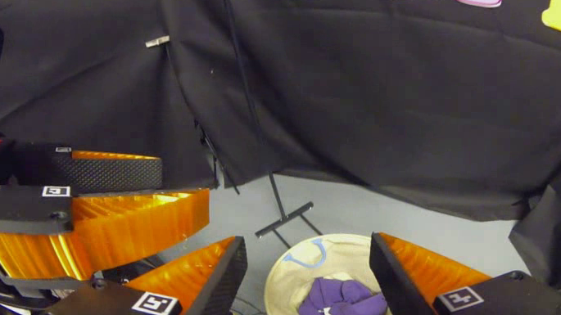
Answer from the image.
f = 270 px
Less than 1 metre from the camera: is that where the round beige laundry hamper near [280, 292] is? yes
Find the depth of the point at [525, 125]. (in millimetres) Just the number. 563
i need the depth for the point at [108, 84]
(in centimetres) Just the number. 82.6
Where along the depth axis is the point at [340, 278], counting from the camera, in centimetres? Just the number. 67.0
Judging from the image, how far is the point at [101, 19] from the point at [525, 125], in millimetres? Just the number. 1579
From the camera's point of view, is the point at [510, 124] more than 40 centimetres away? yes
